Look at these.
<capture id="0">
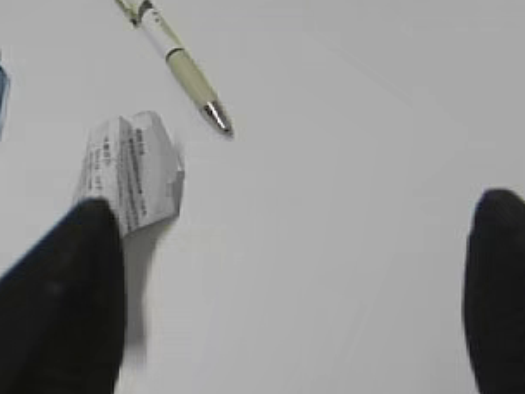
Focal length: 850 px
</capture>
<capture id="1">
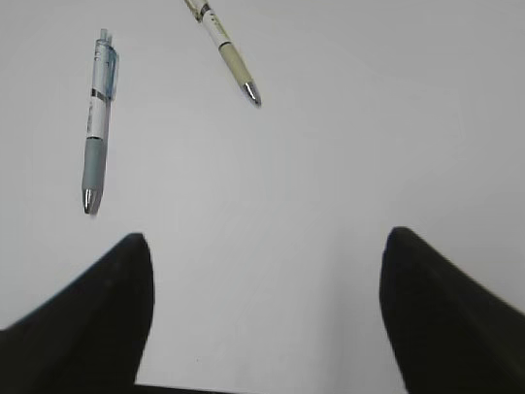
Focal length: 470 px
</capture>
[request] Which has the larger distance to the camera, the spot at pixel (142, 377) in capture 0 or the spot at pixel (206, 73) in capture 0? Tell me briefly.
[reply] Probably the spot at pixel (206, 73) in capture 0.
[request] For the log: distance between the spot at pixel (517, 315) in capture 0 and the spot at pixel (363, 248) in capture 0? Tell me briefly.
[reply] 272 millimeters or so.
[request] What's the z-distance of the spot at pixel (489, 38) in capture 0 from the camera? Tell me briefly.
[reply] It's 425 millimeters away.
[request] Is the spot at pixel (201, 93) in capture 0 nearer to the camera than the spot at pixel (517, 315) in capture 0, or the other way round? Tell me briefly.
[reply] The spot at pixel (517, 315) in capture 0 is nearer the lens.
